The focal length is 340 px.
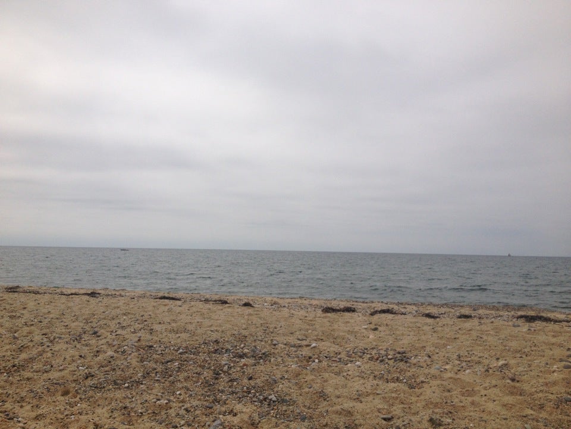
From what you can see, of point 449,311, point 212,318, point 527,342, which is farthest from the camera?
point 449,311

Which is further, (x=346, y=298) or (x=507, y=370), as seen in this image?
(x=346, y=298)

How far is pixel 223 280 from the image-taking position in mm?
34562

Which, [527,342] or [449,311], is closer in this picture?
[527,342]

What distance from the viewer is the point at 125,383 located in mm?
6473

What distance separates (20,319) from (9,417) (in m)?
5.85

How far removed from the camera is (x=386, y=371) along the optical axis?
23.6 feet

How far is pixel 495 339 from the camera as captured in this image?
9.12m

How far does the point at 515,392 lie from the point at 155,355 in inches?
288

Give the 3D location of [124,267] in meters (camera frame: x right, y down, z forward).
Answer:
(-22.90, 7.58, 48.03)

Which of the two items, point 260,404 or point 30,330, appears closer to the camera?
point 260,404

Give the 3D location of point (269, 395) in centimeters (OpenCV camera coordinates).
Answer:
(-30, 331, 617)

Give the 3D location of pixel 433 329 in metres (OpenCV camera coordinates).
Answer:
(4.50, 3.50, 10.27)

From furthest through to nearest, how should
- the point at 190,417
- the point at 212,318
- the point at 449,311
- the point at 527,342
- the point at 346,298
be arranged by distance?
the point at 346,298 → the point at 449,311 → the point at 212,318 → the point at 527,342 → the point at 190,417

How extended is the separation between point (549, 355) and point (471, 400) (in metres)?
3.49

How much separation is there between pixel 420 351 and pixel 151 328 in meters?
7.15

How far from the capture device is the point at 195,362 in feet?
24.4

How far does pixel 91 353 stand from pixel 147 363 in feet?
4.99

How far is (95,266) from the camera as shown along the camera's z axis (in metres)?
49.9

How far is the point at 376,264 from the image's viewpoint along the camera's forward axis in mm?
78750

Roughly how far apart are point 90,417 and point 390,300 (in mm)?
20779

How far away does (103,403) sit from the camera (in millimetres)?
5809

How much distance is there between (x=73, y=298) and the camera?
1406 cm
